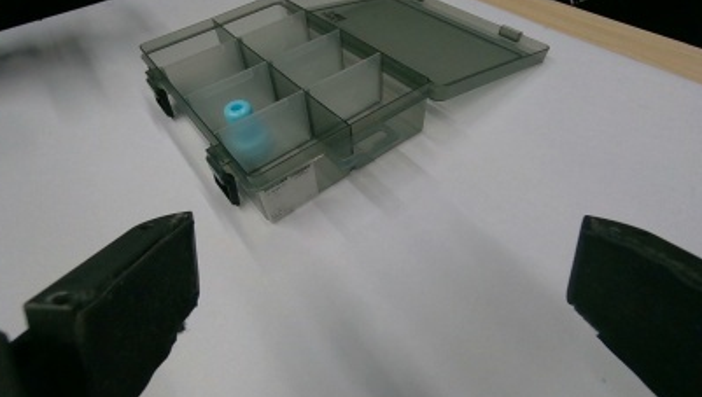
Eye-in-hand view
camera-to-point at (x=631, y=67) distance: 30 centimeters
larger camera distance the point at (x=160, y=263) or the point at (x=482, y=210): The point at (x=482, y=210)
measured depth of the point at (x=408, y=14): 38 centimeters
depth of the point at (x=552, y=67): 31 centimeters
the point at (x=372, y=319) camera depth: 19 centimeters
